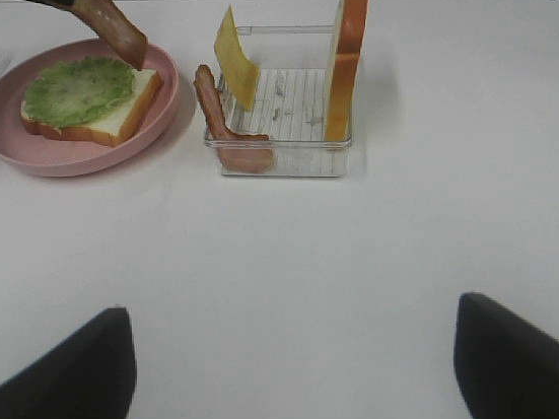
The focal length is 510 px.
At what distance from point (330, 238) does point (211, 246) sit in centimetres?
10.2

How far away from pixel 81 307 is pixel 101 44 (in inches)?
13.24

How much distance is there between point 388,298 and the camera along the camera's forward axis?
1.279 ft

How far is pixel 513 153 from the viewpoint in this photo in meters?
0.48

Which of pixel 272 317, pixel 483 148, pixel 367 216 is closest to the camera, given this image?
pixel 272 317

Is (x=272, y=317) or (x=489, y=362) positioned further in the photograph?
(x=272, y=317)

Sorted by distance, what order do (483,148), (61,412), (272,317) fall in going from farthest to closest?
(483,148)
(272,317)
(61,412)

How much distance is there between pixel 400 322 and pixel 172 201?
230 mm

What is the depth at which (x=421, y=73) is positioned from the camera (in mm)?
569

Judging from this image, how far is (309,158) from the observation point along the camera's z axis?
0.46 meters

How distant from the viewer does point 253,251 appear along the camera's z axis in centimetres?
42.8

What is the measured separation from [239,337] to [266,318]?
2.4 cm

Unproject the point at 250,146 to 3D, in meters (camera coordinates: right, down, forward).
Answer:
(-0.026, -0.056, 0.451)

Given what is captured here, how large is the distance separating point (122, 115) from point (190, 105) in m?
0.08

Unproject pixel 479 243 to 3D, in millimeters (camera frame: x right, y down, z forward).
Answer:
(164, 28, 416)

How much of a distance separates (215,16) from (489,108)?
37.1cm

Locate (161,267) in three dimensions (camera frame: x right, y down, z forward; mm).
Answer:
(-98, 48, 424)

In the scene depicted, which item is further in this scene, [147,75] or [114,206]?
[147,75]

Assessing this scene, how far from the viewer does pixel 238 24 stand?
0.66 m

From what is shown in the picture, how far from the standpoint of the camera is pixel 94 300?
0.41m

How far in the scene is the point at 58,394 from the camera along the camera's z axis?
0.09 metres

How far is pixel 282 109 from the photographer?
1.787ft

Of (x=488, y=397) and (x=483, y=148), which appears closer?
(x=488, y=397)
